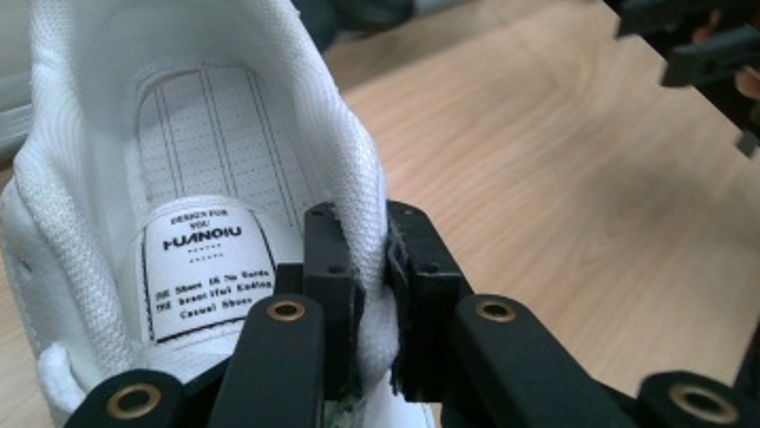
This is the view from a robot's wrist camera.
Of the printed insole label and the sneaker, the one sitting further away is the sneaker.
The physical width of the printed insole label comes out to 3.6 cm.
